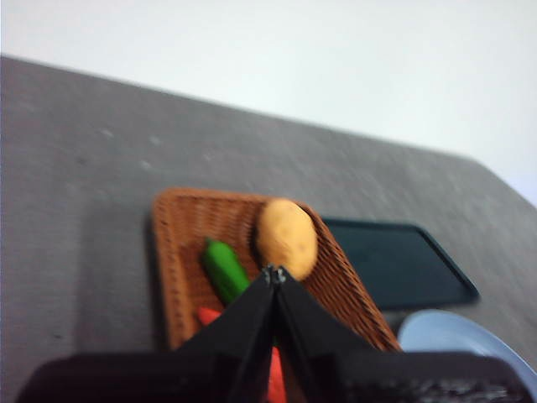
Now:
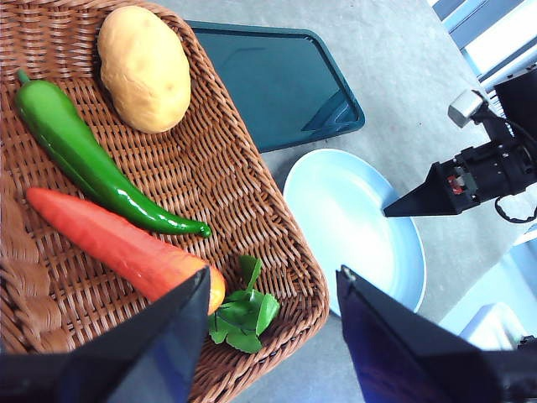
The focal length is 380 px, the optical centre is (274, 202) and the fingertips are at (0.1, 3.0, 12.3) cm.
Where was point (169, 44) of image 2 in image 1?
[304, 221]
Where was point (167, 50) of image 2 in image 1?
[302, 224]
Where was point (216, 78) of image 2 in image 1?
[336, 244]
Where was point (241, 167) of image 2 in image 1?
[356, 310]
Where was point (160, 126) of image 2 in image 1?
[294, 276]
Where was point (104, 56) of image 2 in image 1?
[260, 229]
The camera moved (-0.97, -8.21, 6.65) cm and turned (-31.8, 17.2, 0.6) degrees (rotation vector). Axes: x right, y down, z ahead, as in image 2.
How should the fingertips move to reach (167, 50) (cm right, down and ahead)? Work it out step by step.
Same point in image 1: (302, 224)
Lens distortion: small
Corrected for the turn = (302, 224) rotated by (31.8, -17.2, -0.6) degrees = (178, -8)
Disparity in y = -8 - 50 = -58 px
Pixels from centre = -8 - 202 = -210 px
Depth = (focal length * move down - pixels from centre * move ahead) / disparity = (380 * (-8.21) - (-210) * 6.65) / (-58) = (-3119.8 - (-1396.5)) / (-58) = -1723.3 / (-58) = 29.7 cm
Right of the camera ~ -8.3 cm
Down from the camera ~ -11.7 cm
Offset = (right, down, depth) - fingertips = (-8.3, -11.7, 29.7) - (0.1, 3.0, 12.3) = (-8.4, -14.7, 17.4) cm
Between the fingers? no
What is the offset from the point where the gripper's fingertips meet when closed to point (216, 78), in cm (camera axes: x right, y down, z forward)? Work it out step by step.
Same point in image 1: (336, 244)
Lens distortion: small
Corrected for the turn = (336, 244) rotated by (31.8, -17.2, -0.6) degrees = (218, 19)
Disparity in y = 19 - 78 = -59 px
Pixels from centre = 19 - 202 = -183 px
Depth = (focal length * move down - pixels from centre * move ahead) / disparity = (380 * (-8.21) - (-183) * 6.65) / (-59) = (-3119.8 - (-1216.95)) / (-59) = -1902.85 / (-59) = 32.3 cm
Right of the camera = (x - centre x) * depth / focal length = (216 - 274) * 32.3 / 380 = -4.9 cm
Down from the camera = (y - centre y) * depth / focal length = (78 - 202) * 32.3 / 380 = -10.5 cm
Offset = (right, down, depth) - fingertips = (-4.9, -10.5, 32.3) - (0.1, 3.0, 12.3) = (-5.0, -13.5, 20.0) cm
Between the fingers? no
